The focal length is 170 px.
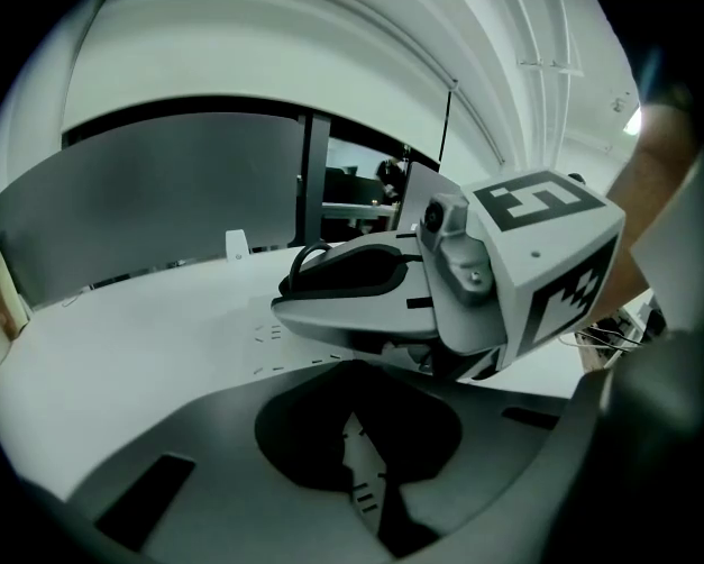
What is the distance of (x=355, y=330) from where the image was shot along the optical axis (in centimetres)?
9.9

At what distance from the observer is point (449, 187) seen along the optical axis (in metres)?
0.583

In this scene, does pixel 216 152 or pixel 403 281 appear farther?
pixel 216 152

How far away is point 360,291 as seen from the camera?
0.357 feet

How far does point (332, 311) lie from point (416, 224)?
56.8 centimetres

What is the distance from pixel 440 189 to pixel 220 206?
683 mm

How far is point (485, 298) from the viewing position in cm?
8.1

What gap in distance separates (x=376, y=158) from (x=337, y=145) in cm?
21.8

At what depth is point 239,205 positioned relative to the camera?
242mm

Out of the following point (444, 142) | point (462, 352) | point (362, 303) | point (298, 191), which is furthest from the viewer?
point (444, 142)

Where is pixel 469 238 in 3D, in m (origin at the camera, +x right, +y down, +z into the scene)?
(0.078, -0.029, 0.098)

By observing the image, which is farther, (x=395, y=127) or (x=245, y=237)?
(x=395, y=127)

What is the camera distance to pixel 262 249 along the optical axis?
0.318 m

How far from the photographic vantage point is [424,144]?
2.467 feet

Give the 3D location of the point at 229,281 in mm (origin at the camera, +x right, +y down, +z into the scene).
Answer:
(-175, -1, 213)

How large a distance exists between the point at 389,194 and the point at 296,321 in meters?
0.908

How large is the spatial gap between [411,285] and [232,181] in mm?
303

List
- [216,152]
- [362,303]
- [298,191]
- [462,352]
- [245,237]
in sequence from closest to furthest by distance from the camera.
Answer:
[462,352], [362,303], [216,152], [245,237], [298,191]

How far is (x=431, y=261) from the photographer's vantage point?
108 millimetres

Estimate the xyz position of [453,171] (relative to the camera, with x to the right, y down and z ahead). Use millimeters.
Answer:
(751, -822, 1018)

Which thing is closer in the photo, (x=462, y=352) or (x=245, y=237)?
(x=462, y=352)

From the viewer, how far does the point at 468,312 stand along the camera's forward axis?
82 millimetres

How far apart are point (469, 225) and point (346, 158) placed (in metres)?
0.713
